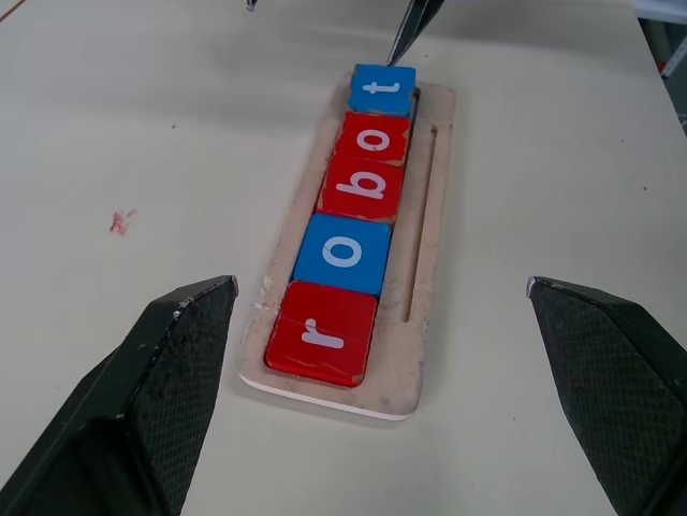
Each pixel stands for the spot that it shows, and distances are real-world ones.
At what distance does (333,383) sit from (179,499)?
0.227 feet

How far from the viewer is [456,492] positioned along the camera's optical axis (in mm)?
124

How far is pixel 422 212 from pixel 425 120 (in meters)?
0.056

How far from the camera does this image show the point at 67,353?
0.138 meters

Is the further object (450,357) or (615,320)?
(450,357)

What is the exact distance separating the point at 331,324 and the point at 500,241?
80 millimetres

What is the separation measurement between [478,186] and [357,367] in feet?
0.333

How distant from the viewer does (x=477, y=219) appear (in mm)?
178

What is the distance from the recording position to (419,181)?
185mm

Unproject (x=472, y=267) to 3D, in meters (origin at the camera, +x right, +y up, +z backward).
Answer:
(0.050, -0.003, -0.166)

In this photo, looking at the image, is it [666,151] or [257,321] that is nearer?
[257,321]

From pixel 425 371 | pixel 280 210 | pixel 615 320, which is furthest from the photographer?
pixel 280 210

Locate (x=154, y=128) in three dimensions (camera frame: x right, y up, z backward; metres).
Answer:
(-0.090, 0.062, -0.197)

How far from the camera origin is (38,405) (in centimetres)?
12.8

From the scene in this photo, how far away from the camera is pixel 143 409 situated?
2.37 inches

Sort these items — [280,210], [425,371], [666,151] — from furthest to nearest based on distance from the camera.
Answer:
[666,151] > [280,210] > [425,371]

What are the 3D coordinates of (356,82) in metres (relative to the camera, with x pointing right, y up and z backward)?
(0.006, 0.088, -0.209)

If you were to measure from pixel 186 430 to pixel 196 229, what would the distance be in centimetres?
11.0

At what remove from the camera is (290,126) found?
0.204m

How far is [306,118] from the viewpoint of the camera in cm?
20.7

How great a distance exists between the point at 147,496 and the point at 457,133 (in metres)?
0.191

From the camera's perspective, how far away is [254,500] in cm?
12.0

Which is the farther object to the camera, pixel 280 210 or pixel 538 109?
pixel 538 109
